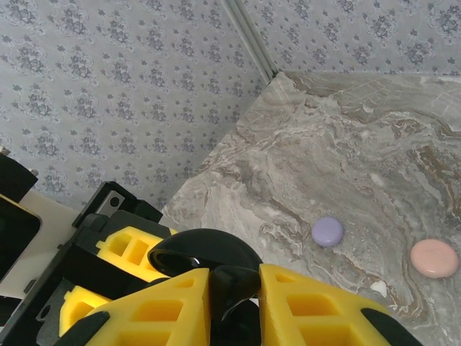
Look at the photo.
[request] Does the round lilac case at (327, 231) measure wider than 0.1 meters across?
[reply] no
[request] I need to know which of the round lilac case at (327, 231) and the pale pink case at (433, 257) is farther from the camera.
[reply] the round lilac case
